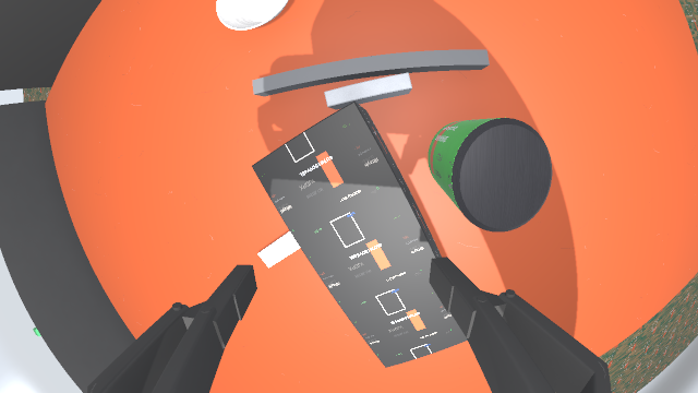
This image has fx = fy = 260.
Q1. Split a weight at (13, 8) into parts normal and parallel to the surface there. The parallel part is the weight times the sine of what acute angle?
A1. 90 degrees.

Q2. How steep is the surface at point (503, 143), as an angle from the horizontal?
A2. 0 degrees.

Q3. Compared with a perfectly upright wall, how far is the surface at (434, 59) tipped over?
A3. 89 degrees.

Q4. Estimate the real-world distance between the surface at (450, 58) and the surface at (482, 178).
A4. 0.127 m.

